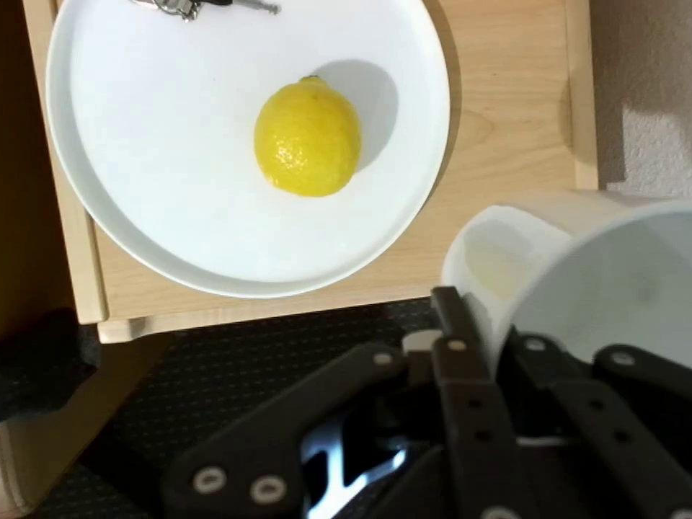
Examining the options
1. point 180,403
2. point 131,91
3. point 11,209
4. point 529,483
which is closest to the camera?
point 529,483

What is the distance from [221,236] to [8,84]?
261 mm

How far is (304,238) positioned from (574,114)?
21.8 cm

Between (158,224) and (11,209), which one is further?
(11,209)

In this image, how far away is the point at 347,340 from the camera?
1171mm

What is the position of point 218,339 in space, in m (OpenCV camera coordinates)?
(-0.269, 0.171, 1.139)

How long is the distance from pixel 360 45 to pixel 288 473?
1.109ft

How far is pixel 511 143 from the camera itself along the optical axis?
38.2cm

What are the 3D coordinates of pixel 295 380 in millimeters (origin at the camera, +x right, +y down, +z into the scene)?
(-111, 266, 1168)

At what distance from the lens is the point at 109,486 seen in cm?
112.6

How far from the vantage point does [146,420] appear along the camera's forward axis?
1.141 metres

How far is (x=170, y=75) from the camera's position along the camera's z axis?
36.1 cm

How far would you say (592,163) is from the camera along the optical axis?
38.8 centimetres

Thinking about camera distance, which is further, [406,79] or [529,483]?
[406,79]

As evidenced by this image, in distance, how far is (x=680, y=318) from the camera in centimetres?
17.8

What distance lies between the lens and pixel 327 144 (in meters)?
0.314

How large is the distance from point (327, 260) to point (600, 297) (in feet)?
0.732

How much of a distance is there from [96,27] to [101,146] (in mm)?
76

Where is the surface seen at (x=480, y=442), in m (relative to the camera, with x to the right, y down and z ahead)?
(0.022, 0.030, 0.085)

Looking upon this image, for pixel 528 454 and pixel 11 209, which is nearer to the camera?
pixel 528 454

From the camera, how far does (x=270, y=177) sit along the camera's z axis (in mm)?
328

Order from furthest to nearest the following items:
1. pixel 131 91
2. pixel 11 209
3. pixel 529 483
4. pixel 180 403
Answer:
1. pixel 180 403
2. pixel 11 209
3. pixel 131 91
4. pixel 529 483

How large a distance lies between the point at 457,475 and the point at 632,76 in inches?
19.95
